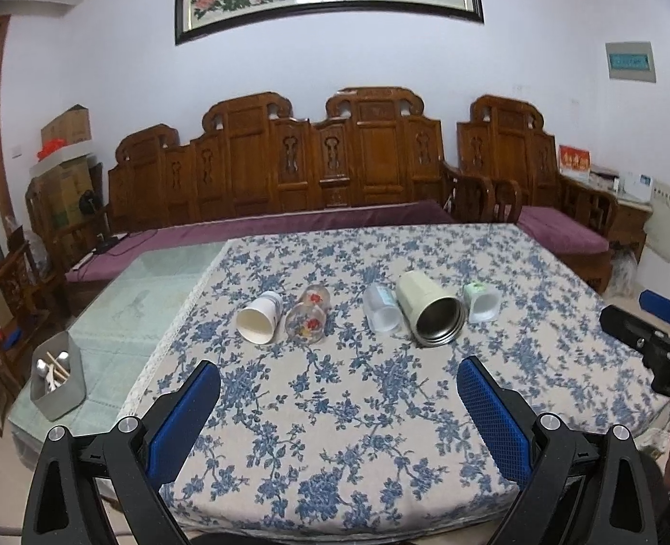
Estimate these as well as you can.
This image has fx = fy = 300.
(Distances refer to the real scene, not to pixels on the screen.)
Q: Calculate the distance from pixel 240,492 to pixel 513,57. No need to be exact.
A: About 214cm
Q: Calculate the distance from pixel 565,147 to pixel 255,358. No need to be exact.
A: About 204cm
Q: Calculate the distance from pixel 114,268 to pixel 440,467. No need to be exact.
A: About 143cm
Q: What is the depth value of pixel 565,147? No need to be exact.
A: About 132cm
